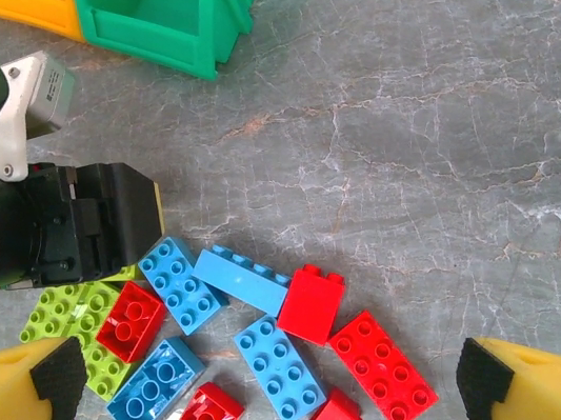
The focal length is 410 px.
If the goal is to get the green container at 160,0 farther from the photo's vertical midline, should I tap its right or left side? Right.
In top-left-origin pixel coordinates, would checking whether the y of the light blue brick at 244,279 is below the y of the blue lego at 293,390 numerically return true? Yes.
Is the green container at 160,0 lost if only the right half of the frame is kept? Yes.
